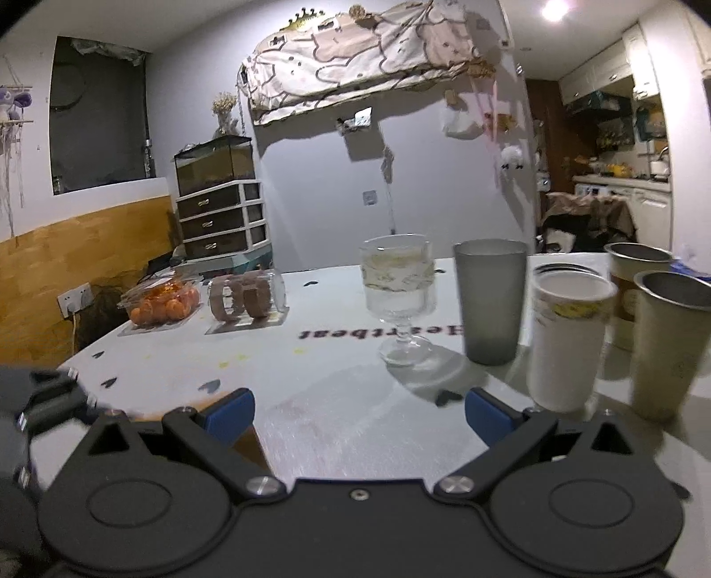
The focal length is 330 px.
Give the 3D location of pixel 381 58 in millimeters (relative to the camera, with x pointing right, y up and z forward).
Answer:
(70, 946, 994)

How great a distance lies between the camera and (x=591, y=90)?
5.908ft

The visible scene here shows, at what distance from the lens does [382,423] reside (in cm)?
25.4

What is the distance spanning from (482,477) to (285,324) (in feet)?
1.451

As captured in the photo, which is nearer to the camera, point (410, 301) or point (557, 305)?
point (557, 305)

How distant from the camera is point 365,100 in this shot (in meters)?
1.100

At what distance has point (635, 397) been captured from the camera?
7.64 inches

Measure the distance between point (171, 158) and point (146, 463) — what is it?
175.1 cm

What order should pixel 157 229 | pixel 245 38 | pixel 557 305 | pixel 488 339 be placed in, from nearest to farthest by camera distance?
pixel 557 305, pixel 488 339, pixel 245 38, pixel 157 229

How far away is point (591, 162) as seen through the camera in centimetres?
234.3

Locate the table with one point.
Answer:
(338, 400)

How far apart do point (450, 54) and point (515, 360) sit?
1181 mm

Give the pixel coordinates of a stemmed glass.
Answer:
(400, 294)

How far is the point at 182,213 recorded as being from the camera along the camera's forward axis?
3.929ft

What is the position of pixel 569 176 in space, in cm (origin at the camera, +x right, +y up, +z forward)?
(206.4, 132.2, 265.2)

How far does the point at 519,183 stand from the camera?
1.104 m

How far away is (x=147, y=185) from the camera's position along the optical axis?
126.8cm

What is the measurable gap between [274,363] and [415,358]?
161mm

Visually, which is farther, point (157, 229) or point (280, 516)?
point (157, 229)

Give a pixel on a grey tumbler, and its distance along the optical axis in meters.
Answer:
(489, 303), 0.282 meters

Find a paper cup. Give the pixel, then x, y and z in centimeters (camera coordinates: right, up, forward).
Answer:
(567, 338), at (13.6, -2.0, 19.0)
